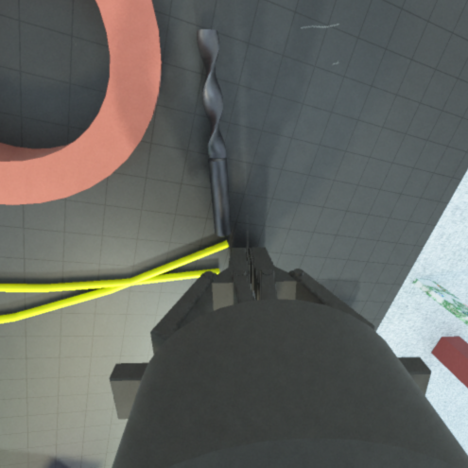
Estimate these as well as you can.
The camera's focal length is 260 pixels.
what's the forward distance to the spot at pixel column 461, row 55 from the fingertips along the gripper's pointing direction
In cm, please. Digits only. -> 1.8
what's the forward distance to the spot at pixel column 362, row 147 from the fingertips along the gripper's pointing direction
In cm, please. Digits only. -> 1.2
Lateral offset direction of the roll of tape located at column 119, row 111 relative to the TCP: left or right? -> left
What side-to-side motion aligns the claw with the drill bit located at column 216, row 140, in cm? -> left by 1.8
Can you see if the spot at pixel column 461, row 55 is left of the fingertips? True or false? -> false
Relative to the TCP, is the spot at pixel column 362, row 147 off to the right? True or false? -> true
